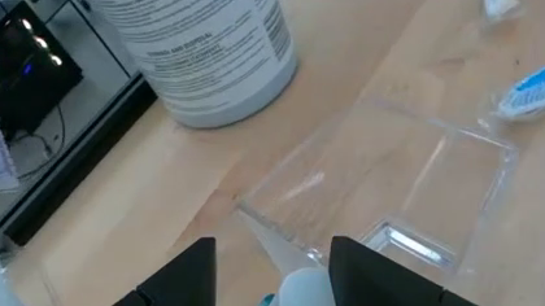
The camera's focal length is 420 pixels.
How far is the toothbrush at [535, 94] from the fingertips, broken down into sideways, up-down and forward-back? Use mm. No need to be exact.
right: 139 millimetres; up: 24 millimetres; forward: 111 millimetres

